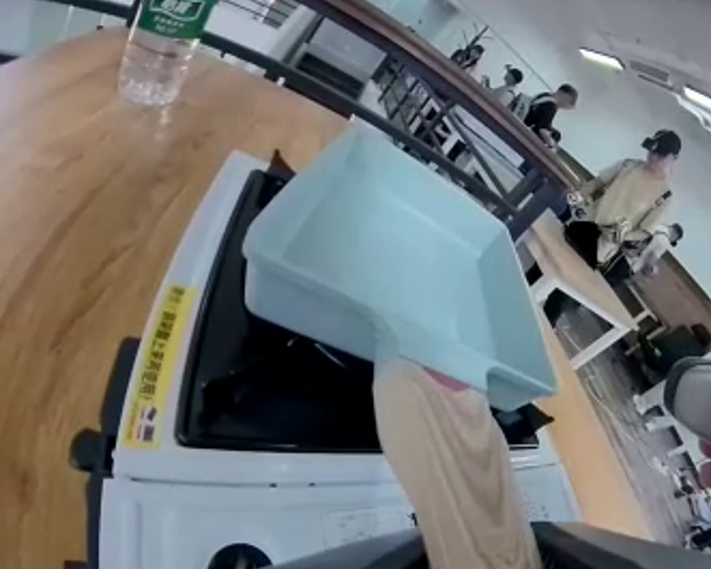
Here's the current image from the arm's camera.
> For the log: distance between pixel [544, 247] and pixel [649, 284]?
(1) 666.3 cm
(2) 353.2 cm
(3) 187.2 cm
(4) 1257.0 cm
2
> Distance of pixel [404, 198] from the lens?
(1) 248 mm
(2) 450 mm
1
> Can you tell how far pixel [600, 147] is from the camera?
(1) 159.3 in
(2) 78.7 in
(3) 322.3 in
1
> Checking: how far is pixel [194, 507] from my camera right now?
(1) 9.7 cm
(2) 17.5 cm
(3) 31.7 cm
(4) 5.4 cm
1
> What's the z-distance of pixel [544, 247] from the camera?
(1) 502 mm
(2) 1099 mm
2
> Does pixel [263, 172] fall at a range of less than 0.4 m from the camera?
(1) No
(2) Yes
2
